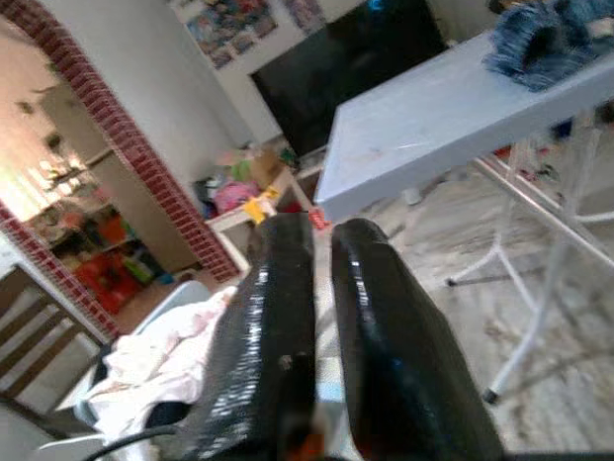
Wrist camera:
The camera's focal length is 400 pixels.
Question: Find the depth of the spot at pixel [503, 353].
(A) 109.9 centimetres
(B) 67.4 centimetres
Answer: A

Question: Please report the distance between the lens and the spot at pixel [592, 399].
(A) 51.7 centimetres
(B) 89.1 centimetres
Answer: B

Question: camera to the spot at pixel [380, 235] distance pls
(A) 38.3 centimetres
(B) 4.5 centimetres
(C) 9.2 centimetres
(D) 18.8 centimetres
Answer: C

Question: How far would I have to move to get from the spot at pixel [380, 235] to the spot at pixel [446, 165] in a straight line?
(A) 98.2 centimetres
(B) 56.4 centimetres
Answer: B

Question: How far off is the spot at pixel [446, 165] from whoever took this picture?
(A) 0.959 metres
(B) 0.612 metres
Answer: B

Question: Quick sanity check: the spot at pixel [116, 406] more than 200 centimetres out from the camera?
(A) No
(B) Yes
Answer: A

